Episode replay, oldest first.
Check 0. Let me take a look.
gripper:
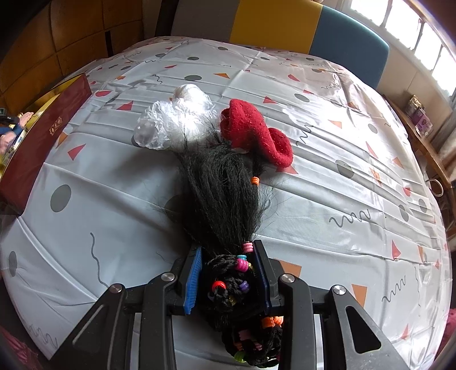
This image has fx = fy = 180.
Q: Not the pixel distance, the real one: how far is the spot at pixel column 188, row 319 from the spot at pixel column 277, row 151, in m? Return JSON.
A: {"value_m": 0.155}
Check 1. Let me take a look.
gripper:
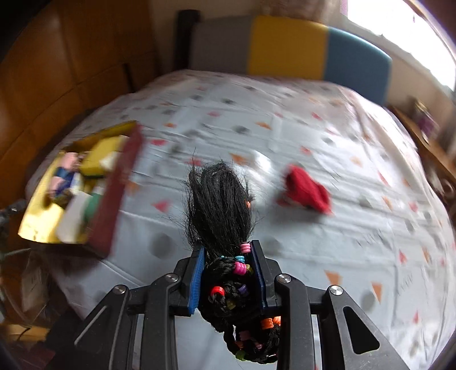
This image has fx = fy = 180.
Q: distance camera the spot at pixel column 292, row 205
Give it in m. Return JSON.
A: {"value_m": 0.240}
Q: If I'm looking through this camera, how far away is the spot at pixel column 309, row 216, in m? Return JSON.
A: {"value_m": 0.230}
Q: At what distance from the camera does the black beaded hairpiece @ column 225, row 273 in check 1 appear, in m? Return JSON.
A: {"value_m": 0.093}
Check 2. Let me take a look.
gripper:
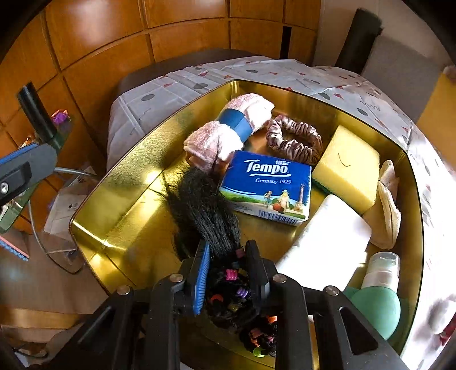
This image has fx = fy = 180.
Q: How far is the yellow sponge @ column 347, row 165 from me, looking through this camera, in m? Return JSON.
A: {"value_m": 0.139}
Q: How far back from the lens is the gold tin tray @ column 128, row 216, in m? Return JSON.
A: {"value_m": 0.157}
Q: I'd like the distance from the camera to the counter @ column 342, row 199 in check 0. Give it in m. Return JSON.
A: {"value_m": 0.161}
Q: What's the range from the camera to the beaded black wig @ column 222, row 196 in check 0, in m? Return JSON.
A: {"value_m": 0.117}
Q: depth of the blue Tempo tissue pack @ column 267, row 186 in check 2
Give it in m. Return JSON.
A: {"value_m": 0.133}
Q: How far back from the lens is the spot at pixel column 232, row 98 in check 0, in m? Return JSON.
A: {"value_m": 0.226}
